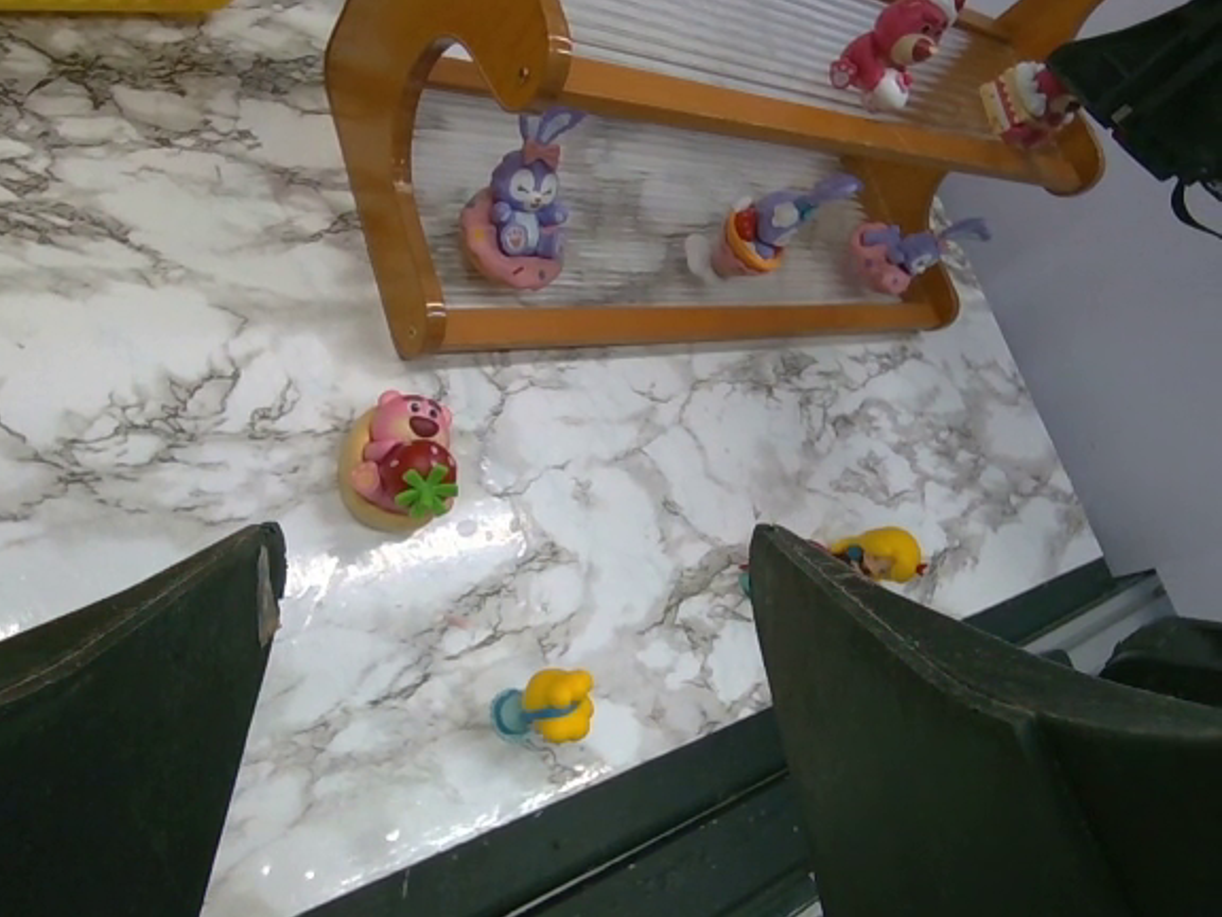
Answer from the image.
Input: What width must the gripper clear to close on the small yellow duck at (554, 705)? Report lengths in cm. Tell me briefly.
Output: 3 cm wide.
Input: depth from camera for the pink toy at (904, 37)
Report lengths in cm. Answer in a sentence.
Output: I'd estimate 42 cm.
